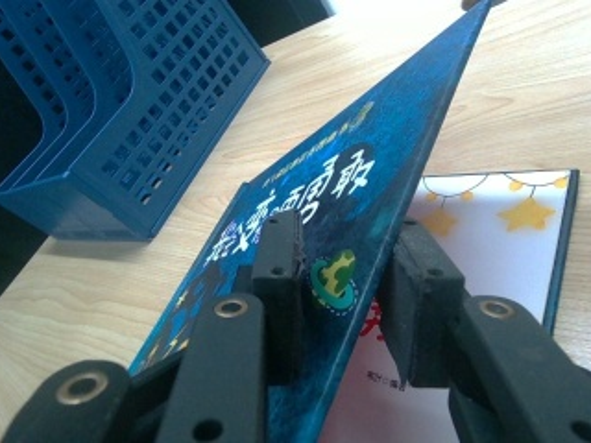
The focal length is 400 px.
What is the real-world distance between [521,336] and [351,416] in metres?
0.113

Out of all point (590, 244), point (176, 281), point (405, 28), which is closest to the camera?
point (590, 244)

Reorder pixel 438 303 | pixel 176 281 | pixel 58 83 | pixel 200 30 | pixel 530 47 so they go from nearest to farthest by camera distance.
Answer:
1. pixel 438 303
2. pixel 530 47
3. pixel 176 281
4. pixel 200 30
5. pixel 58 83

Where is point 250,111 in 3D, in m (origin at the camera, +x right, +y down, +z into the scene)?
(-0.047, -0.115, 0.420)

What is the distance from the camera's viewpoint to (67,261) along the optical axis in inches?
18.26

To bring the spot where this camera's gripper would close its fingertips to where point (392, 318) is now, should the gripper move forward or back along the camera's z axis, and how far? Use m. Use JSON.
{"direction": "back", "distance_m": 0.028}

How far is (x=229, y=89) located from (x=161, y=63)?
7.9 cm

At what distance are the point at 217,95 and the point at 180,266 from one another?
204 millimetres

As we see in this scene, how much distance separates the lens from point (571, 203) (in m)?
0.156

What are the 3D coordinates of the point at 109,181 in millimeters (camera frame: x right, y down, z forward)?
(-154, -33, 337)

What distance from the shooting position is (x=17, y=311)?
1.502 feet

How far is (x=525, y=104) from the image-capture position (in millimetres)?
202

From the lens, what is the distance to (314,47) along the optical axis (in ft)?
1.415

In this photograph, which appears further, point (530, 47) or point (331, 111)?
point (331, 111)

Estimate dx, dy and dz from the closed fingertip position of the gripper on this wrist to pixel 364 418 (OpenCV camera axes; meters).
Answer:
(0.015, 0.069, 0.041)

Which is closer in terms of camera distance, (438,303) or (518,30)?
(438,303)

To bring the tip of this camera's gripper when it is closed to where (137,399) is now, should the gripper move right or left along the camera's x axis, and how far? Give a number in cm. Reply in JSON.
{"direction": "left", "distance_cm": 3.5}

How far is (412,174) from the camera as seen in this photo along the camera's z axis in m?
0.091

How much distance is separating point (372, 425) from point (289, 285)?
0.339 feet

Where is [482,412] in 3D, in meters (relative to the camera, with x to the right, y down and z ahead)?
(0.029, 0.029, 0.060)

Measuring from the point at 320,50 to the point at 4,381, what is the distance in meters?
0.431

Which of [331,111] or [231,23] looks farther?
[231,23]

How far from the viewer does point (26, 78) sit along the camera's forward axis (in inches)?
19.99

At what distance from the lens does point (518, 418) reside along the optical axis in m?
0.048

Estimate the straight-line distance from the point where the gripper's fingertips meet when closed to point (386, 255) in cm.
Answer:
3.0

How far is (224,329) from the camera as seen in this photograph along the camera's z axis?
65mm

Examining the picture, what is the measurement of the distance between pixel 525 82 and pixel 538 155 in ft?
0.190
